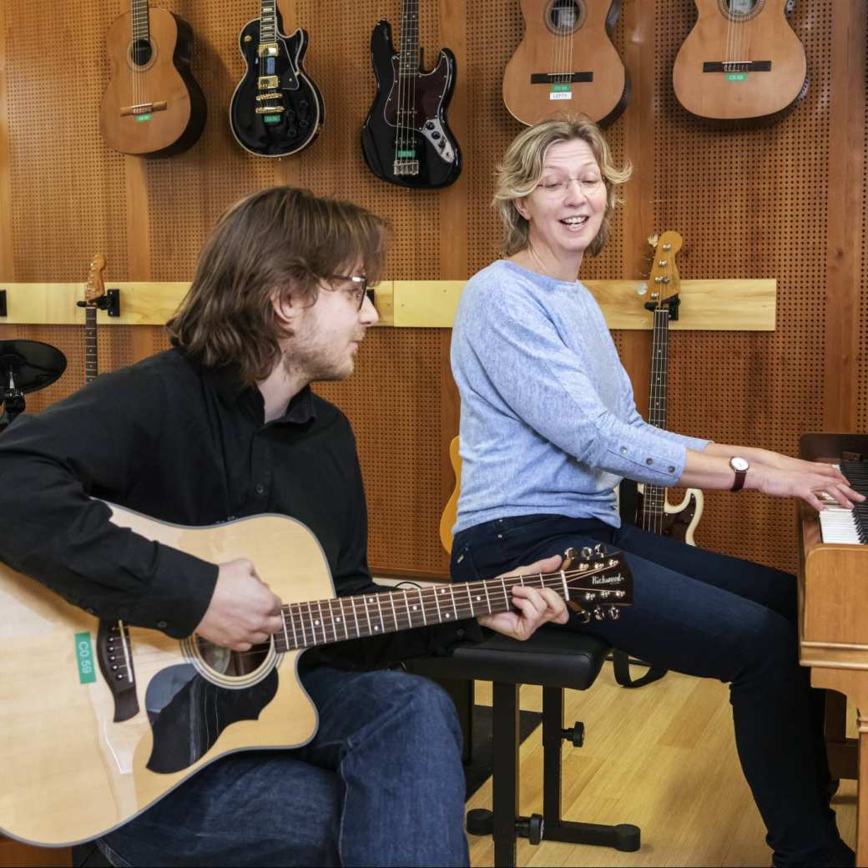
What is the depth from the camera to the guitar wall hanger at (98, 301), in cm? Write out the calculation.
Edge pixels: (76, 303), (120, 303)
Real span across the view ≈ 18.9 cm
Span in pixels = 120 - 76 = 44 px
Focal length ≈ 1090 px
Depth = focal length * real span / span in pixels = 1090 * 18.9 / 44 = 468.2 cm
